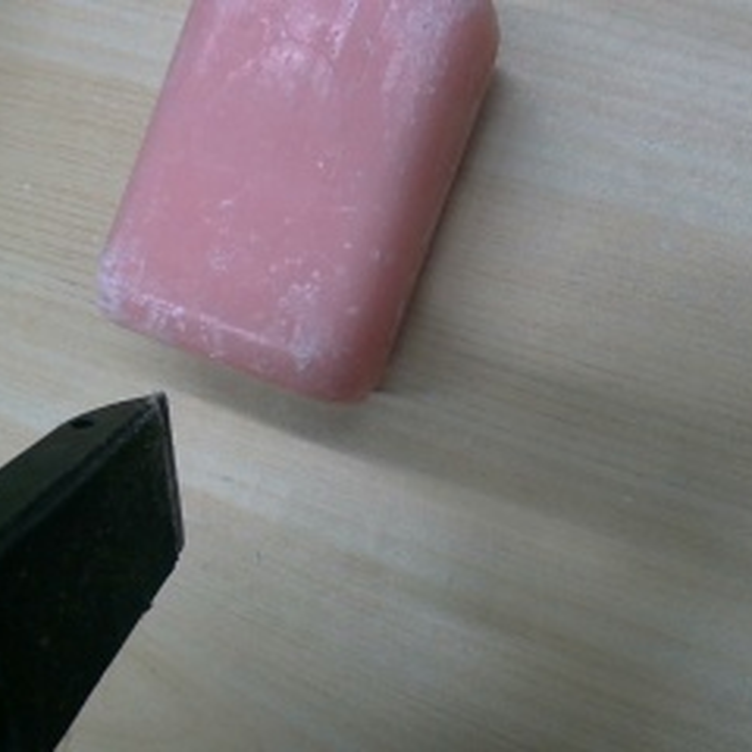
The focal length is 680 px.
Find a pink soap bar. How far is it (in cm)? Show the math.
Position in the image: (311, 123)
Opposite edges: (157, 111), (438, 212)
Size in the image = √((438 − 157)² + (212 − 111)²) = 299 px
Physical size ≈ 5.2 cm
Distance = focal length × physical size / size in the image = 680 × 5.2 / 299 = 11.8 cm
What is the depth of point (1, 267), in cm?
15.8
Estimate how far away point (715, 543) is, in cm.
12.7
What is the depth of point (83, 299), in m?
0.154
